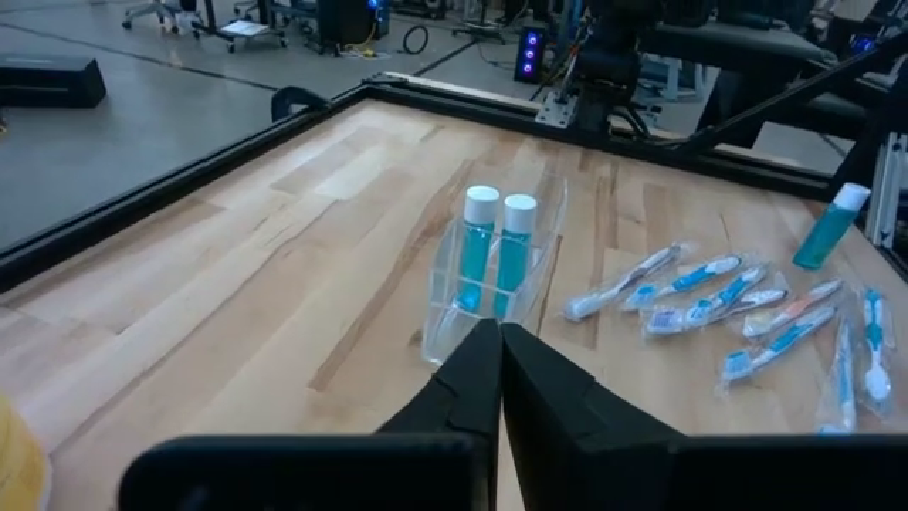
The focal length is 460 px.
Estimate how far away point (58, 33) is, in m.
3.139
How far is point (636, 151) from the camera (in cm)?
62.6
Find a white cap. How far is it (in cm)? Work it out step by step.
Position in the image: (480, 205)
Opposite edges: (478, 223), (484, 186)
Size in the image = √((484 − 478)² + (223 − 186)²) = 37 px
Physical size ≈ 2.5 cm
Depth = focal length × physical size ÷ size in the image = 460 × 2.5 ÷ 37 = 31.1 cm
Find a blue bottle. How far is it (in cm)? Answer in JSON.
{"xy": [830, 227], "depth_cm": 42.9}
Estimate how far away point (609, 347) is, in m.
0.326
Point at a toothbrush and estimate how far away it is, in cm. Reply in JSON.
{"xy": [742, 364], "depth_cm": 32.4}
